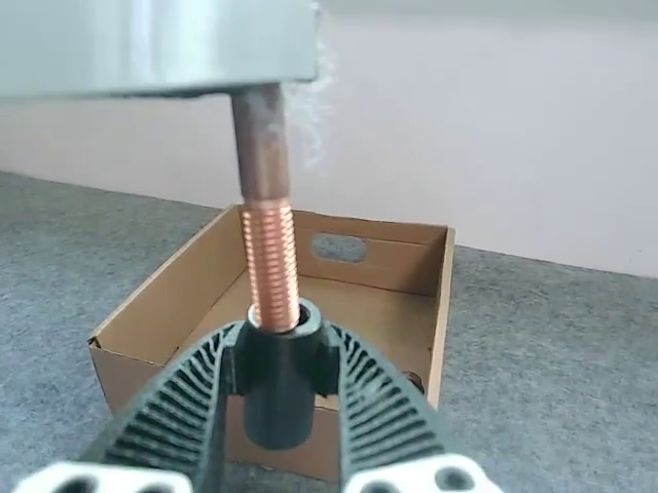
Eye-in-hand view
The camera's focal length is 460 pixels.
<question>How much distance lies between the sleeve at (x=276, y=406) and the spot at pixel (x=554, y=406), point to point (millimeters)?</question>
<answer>The real-world distance between the sleeve at (x=276, y=406) and the spot at pixel (x=554, y=406) is approximately 244mm.</answer>
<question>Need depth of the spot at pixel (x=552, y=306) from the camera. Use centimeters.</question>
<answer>Looking through the camera, the spot at pixel (x=552, y=306) is about 38.1cm away.</answer>
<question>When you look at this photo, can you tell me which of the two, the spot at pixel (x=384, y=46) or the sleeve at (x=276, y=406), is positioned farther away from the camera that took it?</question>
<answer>Of the spot at pixel (x=384, y=46) and the sleeve at (x=276, y=406), the one farther from the camera is the spot at pixel (x=384, y=46).</answer>
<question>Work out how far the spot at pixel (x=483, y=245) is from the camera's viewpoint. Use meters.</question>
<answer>The spot at pixel (x=483, y=245) sits 0.456m from the camera.</answer>
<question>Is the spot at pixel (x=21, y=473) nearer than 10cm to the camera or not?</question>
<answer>No.</answer>
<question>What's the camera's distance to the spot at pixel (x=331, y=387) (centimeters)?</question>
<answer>The depth of the spot at pixel (x=331, y=387) is 11.3cm.</answer>
